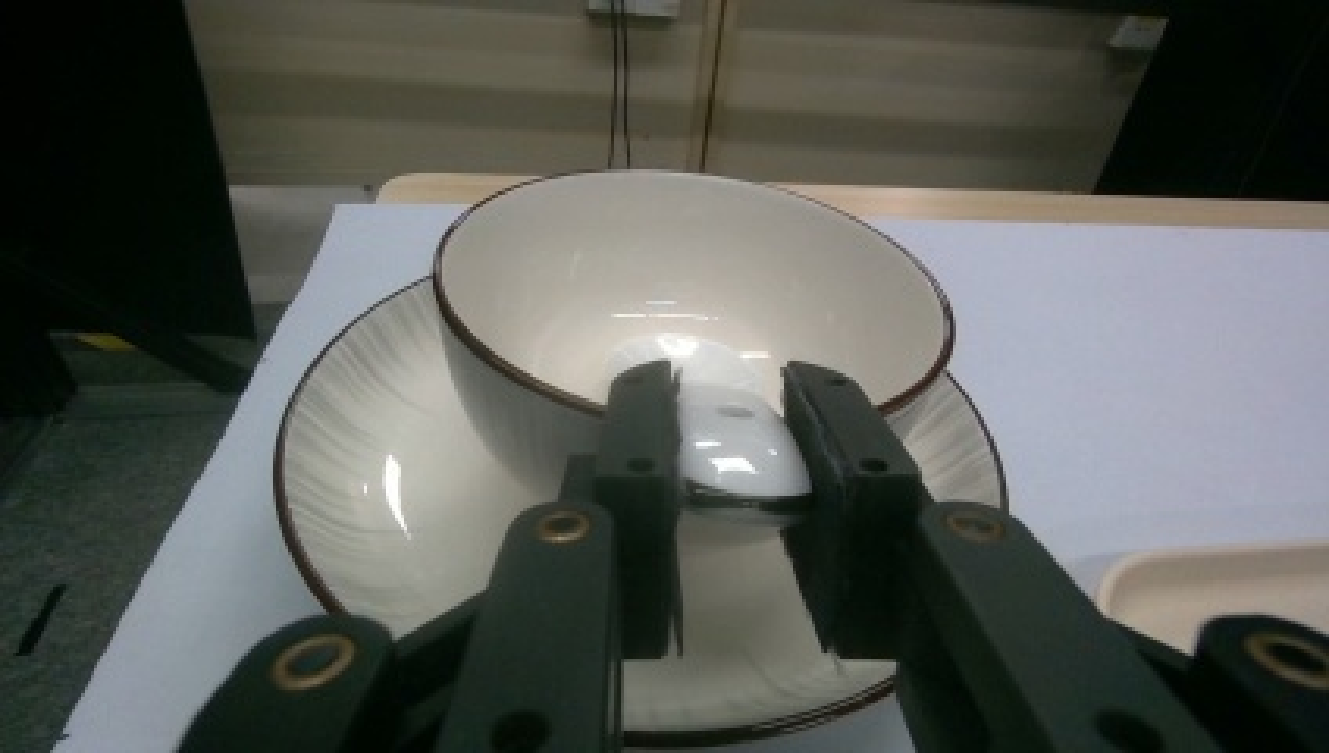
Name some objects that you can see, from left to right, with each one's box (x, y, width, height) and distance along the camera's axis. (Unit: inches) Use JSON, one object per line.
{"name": "white plate", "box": [276, 282, 730, 462], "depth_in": 6.7}
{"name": "white bowl", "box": [433, 169, 520, 330], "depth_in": 7.3}
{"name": "beige tray", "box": [1097, 540, 232, 113], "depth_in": 7.1}

